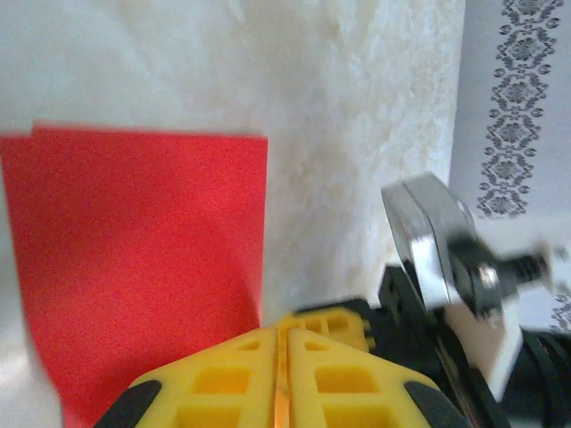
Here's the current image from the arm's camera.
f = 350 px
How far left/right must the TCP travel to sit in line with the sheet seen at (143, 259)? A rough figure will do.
5 cm left
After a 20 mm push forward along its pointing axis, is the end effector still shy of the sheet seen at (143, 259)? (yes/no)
yes
